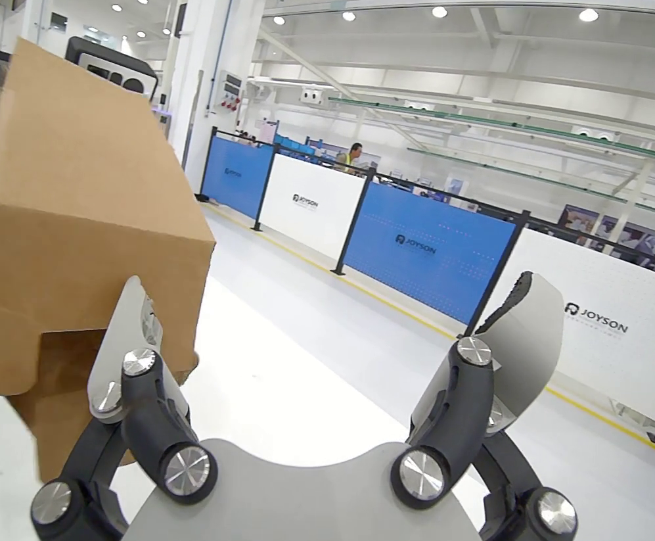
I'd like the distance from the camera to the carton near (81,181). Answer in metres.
Seen from the camera, the carton near (81,181) lies at a depth of 0.12 m.
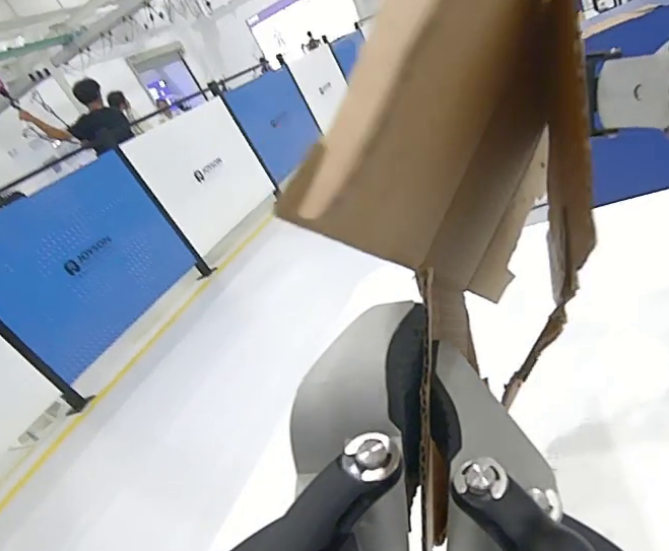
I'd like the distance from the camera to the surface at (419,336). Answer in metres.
Seen from the camera, the surface at (419,336) lies at a depth of 0.12 m.
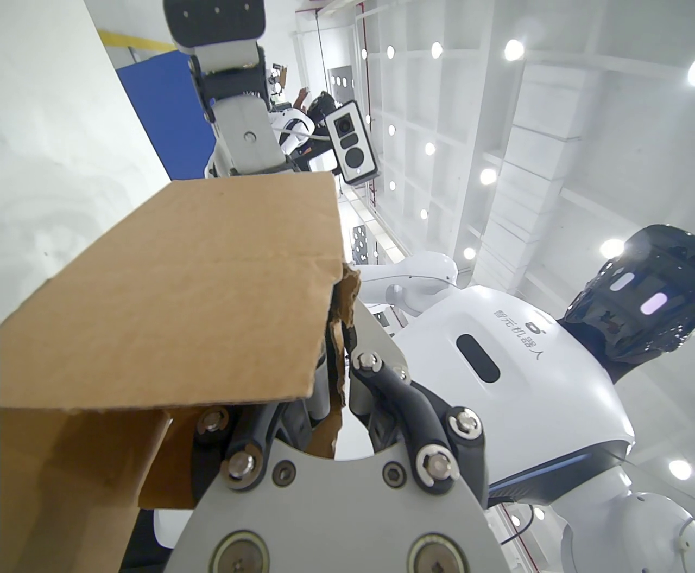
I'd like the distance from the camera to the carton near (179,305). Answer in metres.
Seen from the camera, the carton near (179,305) lies at a depth of 0.06 m.
